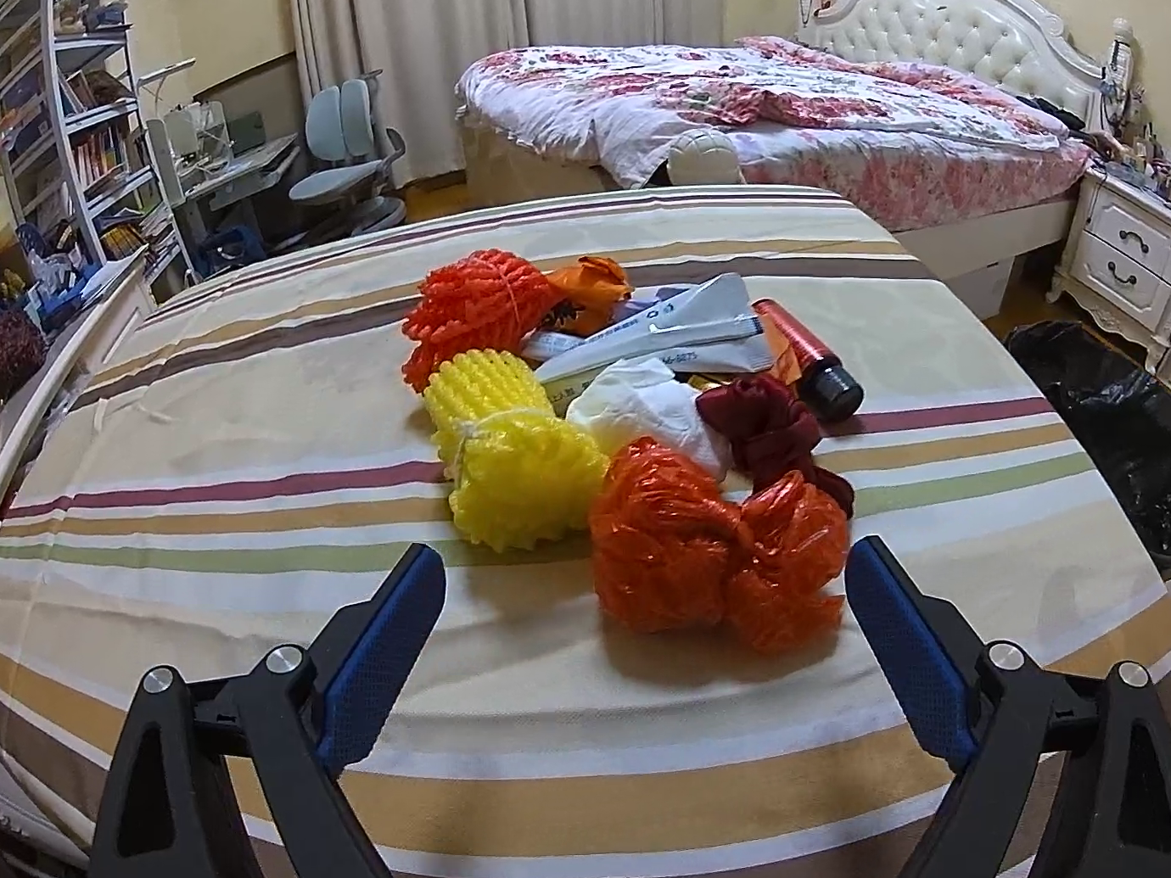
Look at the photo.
How wide do my fingers need to spread to hold the orange bag at (667,535) (centimeters)? Digits only.
=> 4.0
Judging from the image, how far is the orange bag at (667,535) from the striped cover at (563,773) (centimeters)? Digits only.
=> 7.4
What depth does the camera see the striped cover at (563,773) at (centimeters)? Digits only.
=> 11.5
the depth at the orange bag at (667,535) (centimeters)? Digits only.
=> 13.1
